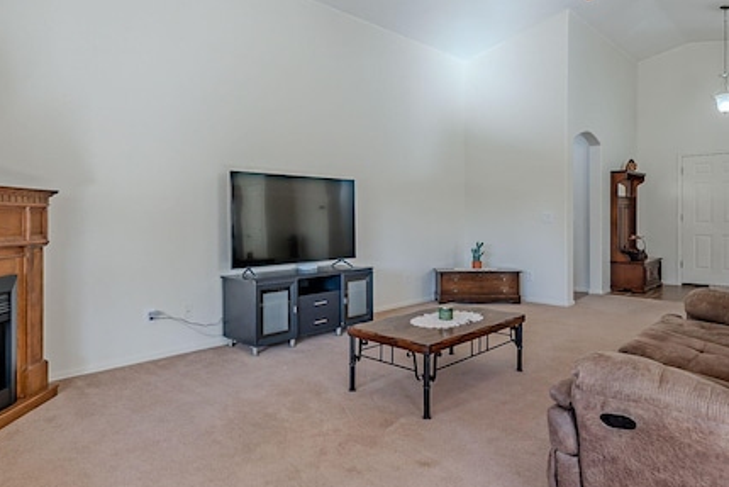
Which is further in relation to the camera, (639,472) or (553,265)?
(553,265)

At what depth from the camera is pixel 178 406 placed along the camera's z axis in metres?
3.01

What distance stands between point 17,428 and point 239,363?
142 cm

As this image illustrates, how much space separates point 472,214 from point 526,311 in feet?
5.43

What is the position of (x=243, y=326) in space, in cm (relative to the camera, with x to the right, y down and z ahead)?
(-96, 65, 411)

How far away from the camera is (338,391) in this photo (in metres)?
3.23

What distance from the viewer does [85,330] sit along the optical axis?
358 centimetres

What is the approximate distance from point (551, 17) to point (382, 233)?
127 inches

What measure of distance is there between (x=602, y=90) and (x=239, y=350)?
575 cm

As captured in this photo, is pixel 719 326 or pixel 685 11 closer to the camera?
pixel 719 326

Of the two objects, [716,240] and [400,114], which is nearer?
[400,114]

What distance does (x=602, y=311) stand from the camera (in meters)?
5.70

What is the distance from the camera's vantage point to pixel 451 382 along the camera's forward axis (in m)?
3.36

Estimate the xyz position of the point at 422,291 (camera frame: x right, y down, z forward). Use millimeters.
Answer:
(712, 568, 6268)

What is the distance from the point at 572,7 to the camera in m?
5.74

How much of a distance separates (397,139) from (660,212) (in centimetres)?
473

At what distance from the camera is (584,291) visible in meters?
7.09

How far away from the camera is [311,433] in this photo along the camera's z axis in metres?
2.63

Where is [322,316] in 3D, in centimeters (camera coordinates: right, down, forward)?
(-36, 63, 450)

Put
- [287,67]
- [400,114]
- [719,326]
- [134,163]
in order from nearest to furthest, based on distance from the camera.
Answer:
[719,326]
[134,163]
[287,67]
[400,114]

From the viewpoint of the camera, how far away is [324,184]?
482 centimetres

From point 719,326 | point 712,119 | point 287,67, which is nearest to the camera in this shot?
point 719,326

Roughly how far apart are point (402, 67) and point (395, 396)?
4.06 meters
